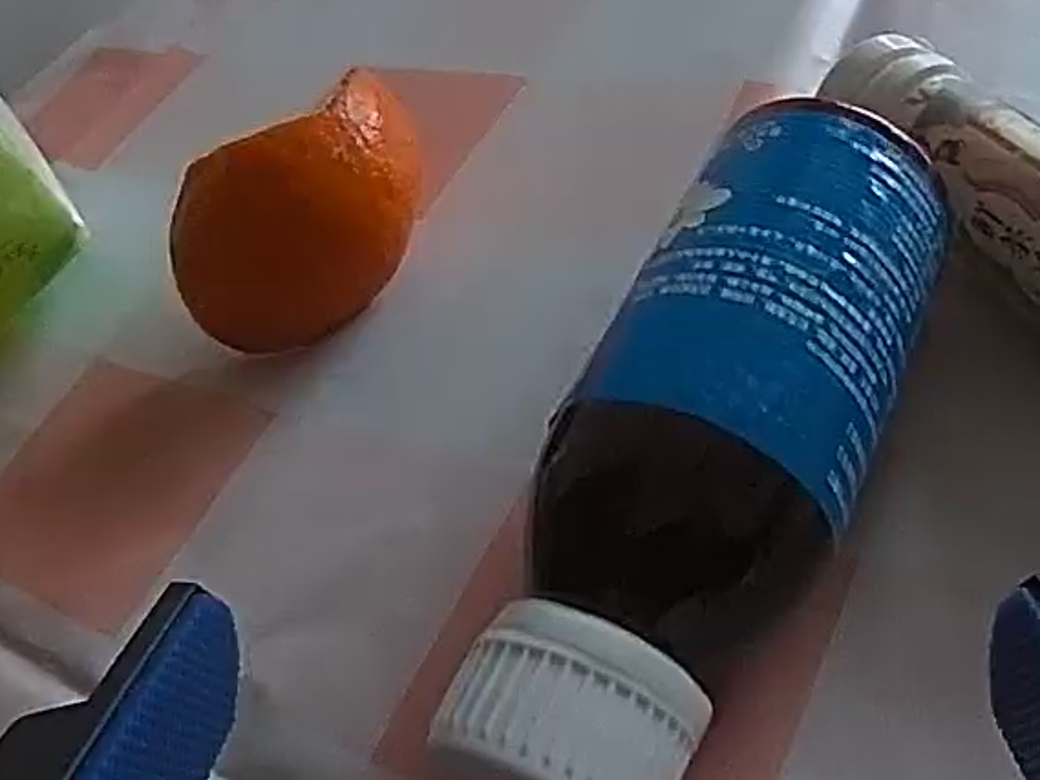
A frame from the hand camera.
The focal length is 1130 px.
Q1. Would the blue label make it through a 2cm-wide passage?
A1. no

